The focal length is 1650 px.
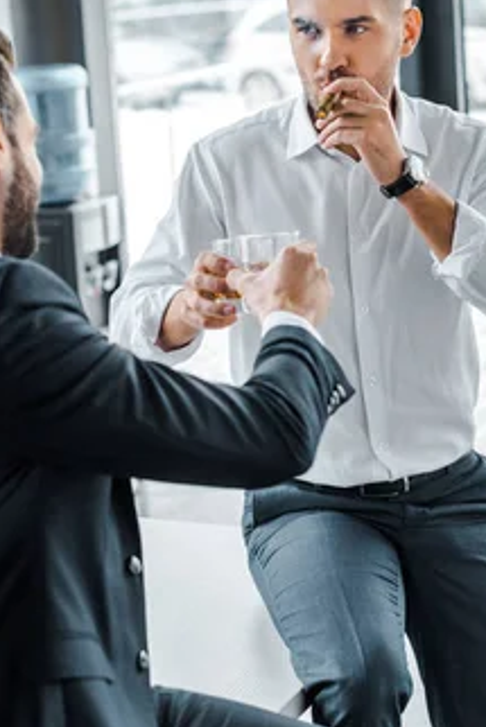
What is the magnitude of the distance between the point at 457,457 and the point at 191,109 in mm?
2355

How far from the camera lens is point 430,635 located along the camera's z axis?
89.9 inches

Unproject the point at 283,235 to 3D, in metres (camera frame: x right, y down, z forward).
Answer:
(0.05, -0.16, 2.02)

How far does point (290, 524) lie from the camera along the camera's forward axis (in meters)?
2.33

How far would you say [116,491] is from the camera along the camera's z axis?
172 cm

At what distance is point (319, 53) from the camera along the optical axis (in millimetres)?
2374

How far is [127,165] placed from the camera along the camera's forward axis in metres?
4.67

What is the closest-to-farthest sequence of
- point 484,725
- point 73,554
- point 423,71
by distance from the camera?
point 73,554 → point 484,725 → point 423,71

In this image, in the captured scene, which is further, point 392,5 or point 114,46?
point 114,46

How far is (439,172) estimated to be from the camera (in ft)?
8.20

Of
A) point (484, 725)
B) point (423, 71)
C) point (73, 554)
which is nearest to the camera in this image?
point (73, 554)

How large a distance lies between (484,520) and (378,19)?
2.42 feet

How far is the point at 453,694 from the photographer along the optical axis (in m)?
2.24

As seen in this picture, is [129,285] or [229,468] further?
[129,285]

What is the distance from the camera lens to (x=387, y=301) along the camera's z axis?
242cm

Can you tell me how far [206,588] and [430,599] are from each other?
0.31m

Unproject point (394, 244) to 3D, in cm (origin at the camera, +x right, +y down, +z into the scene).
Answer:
(22, -17, 243)

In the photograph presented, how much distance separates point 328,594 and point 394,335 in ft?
1.43

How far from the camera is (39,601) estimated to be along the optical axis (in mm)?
1511

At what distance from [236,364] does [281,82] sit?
6.78ft

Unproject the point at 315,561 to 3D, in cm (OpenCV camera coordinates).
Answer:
(10, 26, 223)

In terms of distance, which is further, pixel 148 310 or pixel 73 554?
pixel 148 310

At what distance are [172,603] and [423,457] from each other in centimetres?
43
